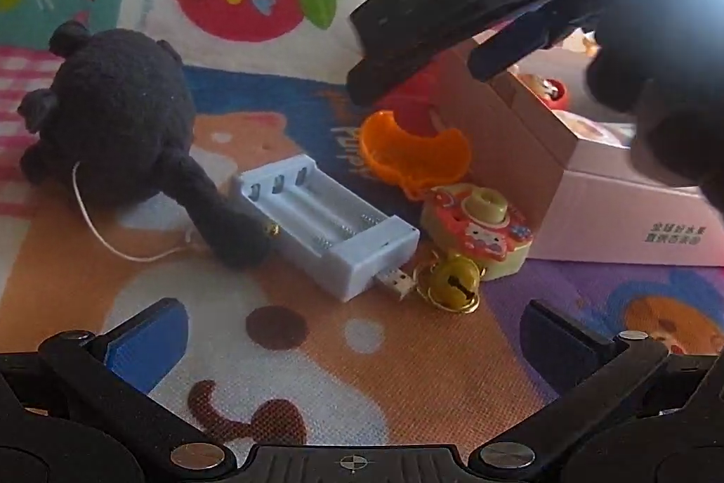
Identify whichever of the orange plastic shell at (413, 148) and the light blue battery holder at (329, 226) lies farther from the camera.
The orange plastic shell

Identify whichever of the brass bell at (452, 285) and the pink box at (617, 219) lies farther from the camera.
The pink box

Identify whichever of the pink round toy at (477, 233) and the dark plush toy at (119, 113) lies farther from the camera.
The pink round toy

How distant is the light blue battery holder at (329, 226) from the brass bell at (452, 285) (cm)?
6.0 cm

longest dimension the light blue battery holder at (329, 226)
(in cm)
7.9 cm

